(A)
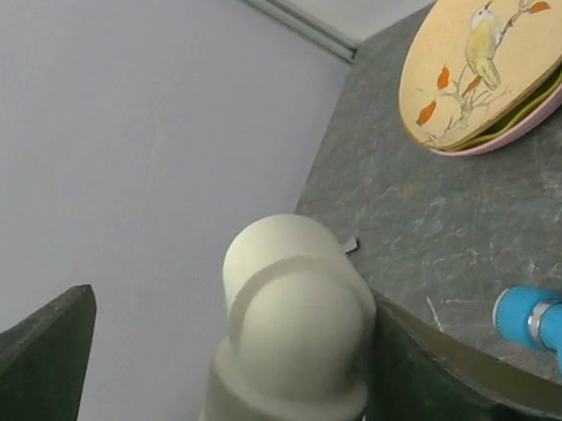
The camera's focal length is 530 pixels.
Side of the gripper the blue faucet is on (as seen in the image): right
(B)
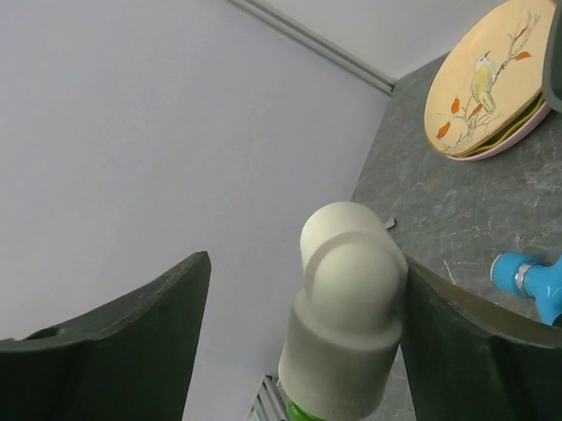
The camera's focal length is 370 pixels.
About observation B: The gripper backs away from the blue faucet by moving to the left.
